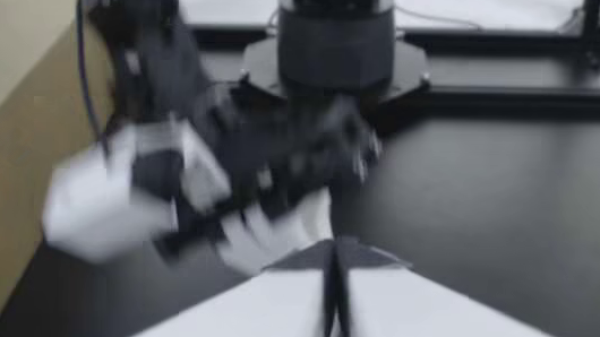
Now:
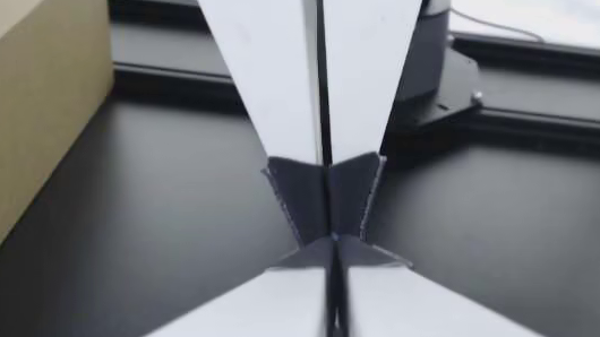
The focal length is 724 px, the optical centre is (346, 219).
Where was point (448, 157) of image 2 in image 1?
[407, 130]
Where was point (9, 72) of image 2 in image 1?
[42, 90]
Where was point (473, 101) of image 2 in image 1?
[423, 81]
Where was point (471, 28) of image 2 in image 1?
[416, 23]
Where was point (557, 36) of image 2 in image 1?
[493, 23]
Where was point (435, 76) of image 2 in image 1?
[388, 64]
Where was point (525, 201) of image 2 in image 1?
[473, 157]
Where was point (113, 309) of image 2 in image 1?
[147, 269]
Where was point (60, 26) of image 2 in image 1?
[74, 51]
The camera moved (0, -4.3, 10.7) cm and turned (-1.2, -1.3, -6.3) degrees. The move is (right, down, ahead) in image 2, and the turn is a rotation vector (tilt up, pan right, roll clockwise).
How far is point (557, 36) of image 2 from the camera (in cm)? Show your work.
Match in image 1: (493, 23)
Lens distortion: small
Corrected for the turn = (493, 23) rotated by (1.2, 1.3, 6.3) degrees = (533, 24)
Shift in x = 533 - 557 = -24 px
Pixels from centre = 533 - 346 = 187 px
Depth = (focal length · move right - pixels from centre · move ahead) / shift = (724 · 0 - 187 · 10.7) / (-24) = (0 - 2000.9) / (-24) = -2000.9 / (-24) = 83.4 cm
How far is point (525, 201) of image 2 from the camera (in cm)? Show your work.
Match in image 1: (473, 157)
Lens distortion: small
Corrected for the turn = (473, 157) rotated by (1.2, 1.3, 6.3) degrees = (497, 157)
Shift in y = 157 - 201 = -44 px
Pixels from centre = 157 - 219 = -62 px
Depth = (focal length · move down - pixels from centre · move ahead) / shift = (724 · (-4.3) - (-62) · 10.7) / (-44) = (-3113.2 - (-663.4)) / (-44) = -2449.8 / (-44) = 55.7 cm
